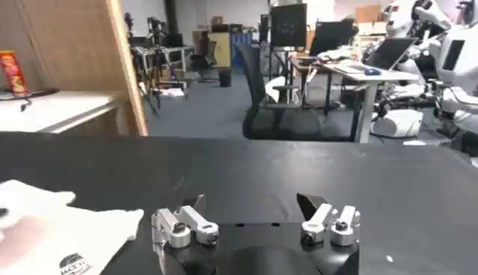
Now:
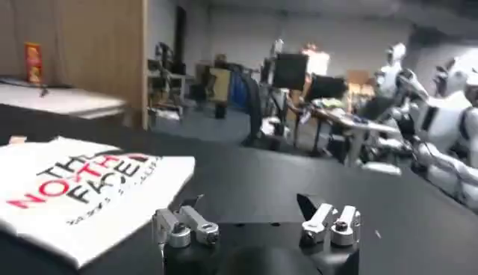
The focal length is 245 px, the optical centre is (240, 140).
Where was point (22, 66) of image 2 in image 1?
[2, 78]
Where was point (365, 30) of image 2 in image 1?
out of view
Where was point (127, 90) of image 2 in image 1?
[115, 82]
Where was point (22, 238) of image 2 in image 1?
out of view
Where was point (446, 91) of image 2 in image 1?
[473, 17]
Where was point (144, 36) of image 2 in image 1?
[111, 23]
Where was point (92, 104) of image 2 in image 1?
[76, 110]
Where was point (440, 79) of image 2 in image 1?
[465, 4]
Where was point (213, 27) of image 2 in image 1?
out of view
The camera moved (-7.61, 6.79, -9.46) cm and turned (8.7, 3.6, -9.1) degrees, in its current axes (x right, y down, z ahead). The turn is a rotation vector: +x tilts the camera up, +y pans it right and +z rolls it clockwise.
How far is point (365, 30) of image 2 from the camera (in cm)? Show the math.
Same point in image 1: out of view, so can't triangulate
Depth by eye ≈ 628.2 cm
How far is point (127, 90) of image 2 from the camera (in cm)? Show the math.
Same point in image 1: (115, 82)
Lens distortion: small
Corrected for the turn = (115, 82) rotated by (-8.7, -3.6, 9.1) degrees = (107, 99)
Parallax in x = 107 - 127 = -20 px
Pixels from centre = 107 - 240 = -133 px
Depth = (focal length * move right - pixels from centre * move ahead) / parallax = (245 * (-7.61) - (-133) * (-9.46)) / (-20) = (-1864.45 - 1258.18) / (-20) = -3122.63 / (-20) = 156.1 cm
